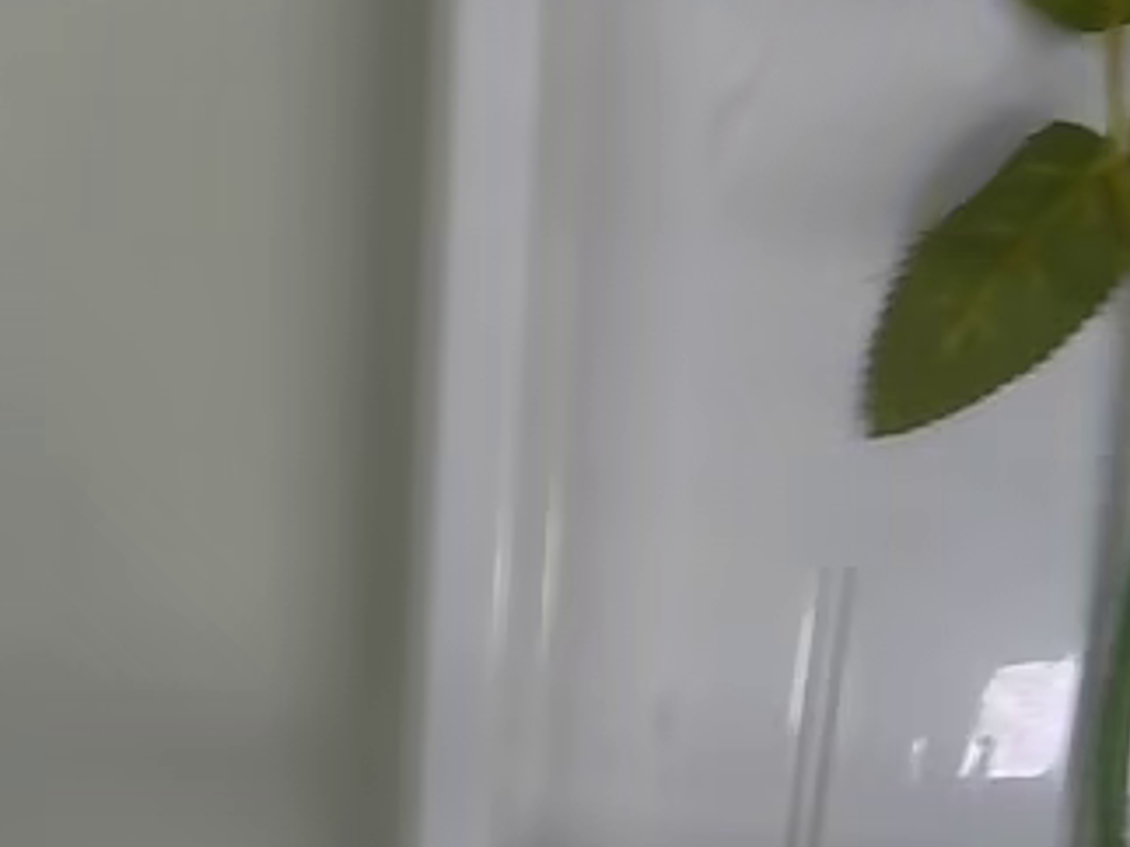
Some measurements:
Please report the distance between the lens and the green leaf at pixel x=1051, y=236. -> About 21.6cm from the camera.
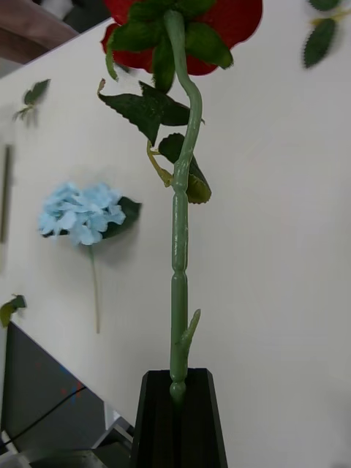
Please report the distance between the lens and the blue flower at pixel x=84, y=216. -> About 47.0cm from the camera.
